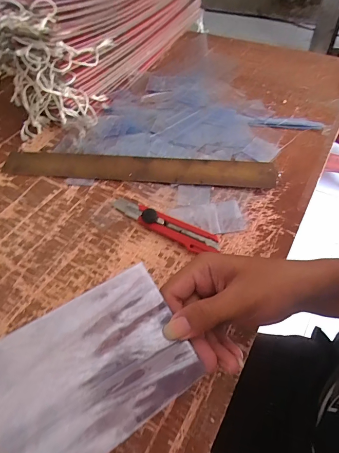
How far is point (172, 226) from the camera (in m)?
0.393
